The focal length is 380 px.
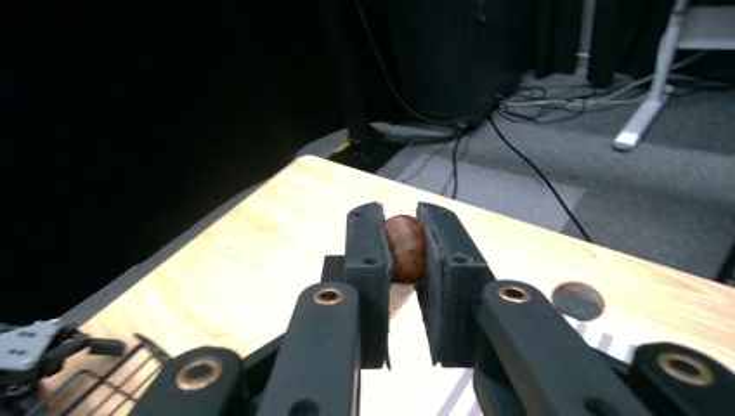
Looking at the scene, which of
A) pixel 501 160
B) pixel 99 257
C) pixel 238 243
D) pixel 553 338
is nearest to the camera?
pixel 553 338

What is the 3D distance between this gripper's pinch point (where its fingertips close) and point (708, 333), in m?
0.395

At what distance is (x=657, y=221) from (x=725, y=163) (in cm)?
38.5

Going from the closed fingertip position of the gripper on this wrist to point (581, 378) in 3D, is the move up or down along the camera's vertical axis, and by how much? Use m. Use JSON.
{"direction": "down", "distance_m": 0.016}

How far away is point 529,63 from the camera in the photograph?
2.009 metres

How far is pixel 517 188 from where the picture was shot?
4.760 ft

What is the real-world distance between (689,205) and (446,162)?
0.858 meters

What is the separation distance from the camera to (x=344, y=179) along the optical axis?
2.179 feet

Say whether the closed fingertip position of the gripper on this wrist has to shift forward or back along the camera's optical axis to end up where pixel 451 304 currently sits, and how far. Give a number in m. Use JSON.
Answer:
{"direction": "back", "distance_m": 0.035}

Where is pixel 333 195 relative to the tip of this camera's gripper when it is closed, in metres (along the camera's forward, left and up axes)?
(0.525, 0.065, 0.028)

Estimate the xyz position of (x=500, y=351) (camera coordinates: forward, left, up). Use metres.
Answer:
(0.062, -0.022, -0.024)

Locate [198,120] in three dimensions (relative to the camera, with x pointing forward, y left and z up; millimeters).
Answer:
(1298, 582, 302)

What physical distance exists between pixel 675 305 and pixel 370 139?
155.1 cm

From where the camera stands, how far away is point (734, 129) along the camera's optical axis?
1.406 meters

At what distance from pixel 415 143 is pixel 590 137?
74.9 cm

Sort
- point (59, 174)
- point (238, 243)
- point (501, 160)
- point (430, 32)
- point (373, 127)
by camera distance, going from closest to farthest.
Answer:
point (238, 243) → point (59, 174) → point (430, 32) → point (501, 160) → point (373, 127)

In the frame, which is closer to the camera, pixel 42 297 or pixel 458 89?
pixel 42 297

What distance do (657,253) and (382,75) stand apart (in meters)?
1.216

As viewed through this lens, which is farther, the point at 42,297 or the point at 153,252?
the point at 153,252

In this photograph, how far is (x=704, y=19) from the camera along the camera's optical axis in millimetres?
1370

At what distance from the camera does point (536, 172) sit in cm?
149.2

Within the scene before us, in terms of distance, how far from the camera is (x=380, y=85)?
1.712m

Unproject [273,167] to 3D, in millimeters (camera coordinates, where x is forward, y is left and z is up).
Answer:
(1598, 398, 171)

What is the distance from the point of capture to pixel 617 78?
72.43 inches

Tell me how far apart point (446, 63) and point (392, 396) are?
1.459 metres

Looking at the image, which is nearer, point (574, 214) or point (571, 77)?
point (574, 214)

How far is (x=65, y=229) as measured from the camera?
1118 millimetres
